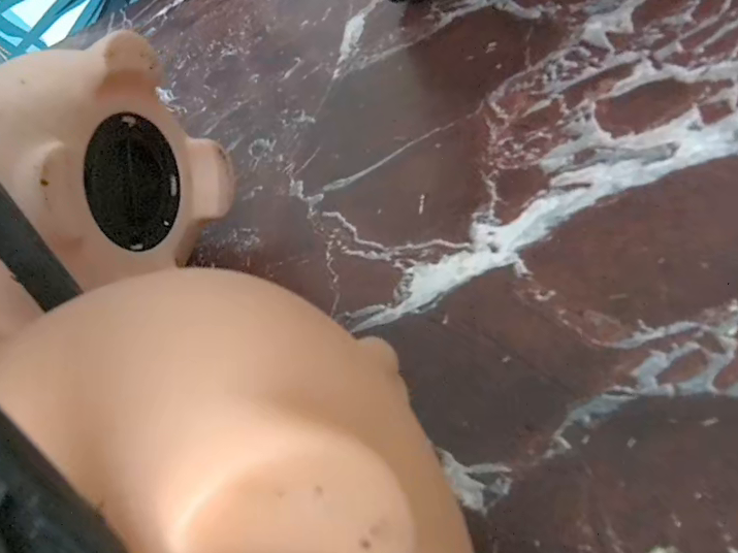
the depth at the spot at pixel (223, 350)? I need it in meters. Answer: Roughly 0.104 m.
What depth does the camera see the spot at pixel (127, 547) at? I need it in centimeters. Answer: Roughly 8.2 cm.
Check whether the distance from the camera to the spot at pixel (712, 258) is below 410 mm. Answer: Yes.
